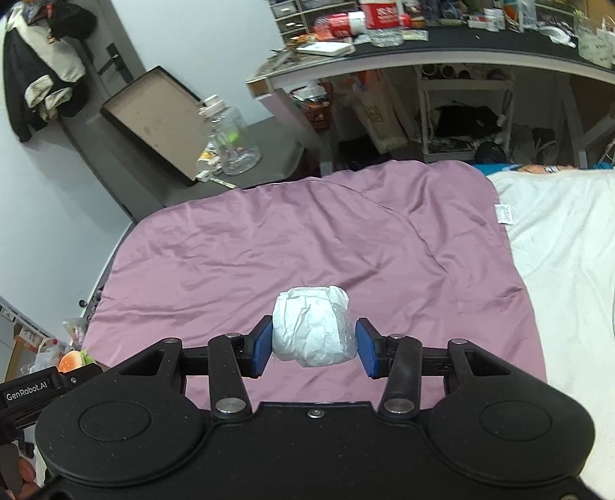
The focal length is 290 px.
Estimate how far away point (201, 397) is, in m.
0.335
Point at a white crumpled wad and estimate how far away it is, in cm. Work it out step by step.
Position in the image: (312, 326)
Opposite edges: (273, 328), (353, 325)
Apparent size = sqrt((353 - 273)**2 + (328 - 325)**2) = 80 px
True size ~ 3.6 cm
Depth = focal length * true size / apparent size = 290 * 3.6 / 80 = 13.1 cm
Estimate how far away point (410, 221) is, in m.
0.416
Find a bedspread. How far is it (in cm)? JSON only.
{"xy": [307, 239], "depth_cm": 45.3}
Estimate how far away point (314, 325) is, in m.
0.123
